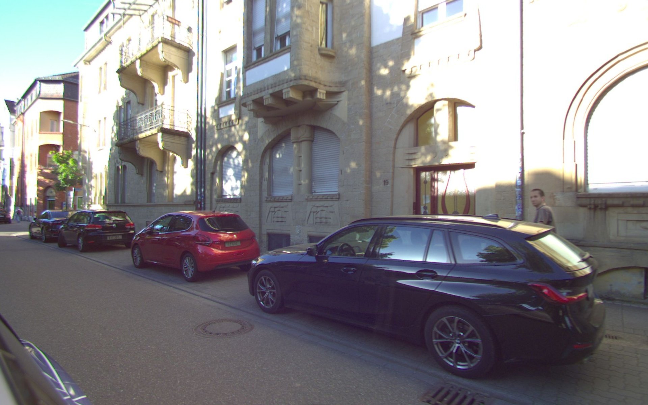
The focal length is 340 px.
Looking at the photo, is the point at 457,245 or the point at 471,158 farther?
the point at 471,158

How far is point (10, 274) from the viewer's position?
7.72 meters

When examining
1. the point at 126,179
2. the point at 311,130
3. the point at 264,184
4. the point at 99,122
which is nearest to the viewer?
the point at 311,130

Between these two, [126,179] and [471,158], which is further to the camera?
[126,179]

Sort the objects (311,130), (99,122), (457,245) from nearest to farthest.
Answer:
(457,245) < (311,130) < (99,122)

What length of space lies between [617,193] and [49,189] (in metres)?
45.7

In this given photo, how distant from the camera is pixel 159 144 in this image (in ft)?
43.6

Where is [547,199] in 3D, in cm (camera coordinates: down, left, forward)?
(-3, -350, 514)

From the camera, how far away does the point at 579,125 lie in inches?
227

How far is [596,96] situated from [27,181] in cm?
5214

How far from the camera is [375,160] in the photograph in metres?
8.32

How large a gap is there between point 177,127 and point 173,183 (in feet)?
8.86

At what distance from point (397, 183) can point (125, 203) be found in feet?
55.1

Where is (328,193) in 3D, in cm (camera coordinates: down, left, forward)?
(-20, -26, 931)

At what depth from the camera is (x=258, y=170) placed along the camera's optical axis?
10878mm

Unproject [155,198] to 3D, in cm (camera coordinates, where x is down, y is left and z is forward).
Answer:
(-13, 774, 1594)

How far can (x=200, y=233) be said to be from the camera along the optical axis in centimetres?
709

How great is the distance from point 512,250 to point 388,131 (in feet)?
17.8

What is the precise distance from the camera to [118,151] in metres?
16.2

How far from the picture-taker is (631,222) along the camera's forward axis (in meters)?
5.28

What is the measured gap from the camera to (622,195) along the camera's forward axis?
5251mm

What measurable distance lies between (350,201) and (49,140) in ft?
135

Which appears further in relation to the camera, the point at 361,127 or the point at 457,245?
the point at 361,127
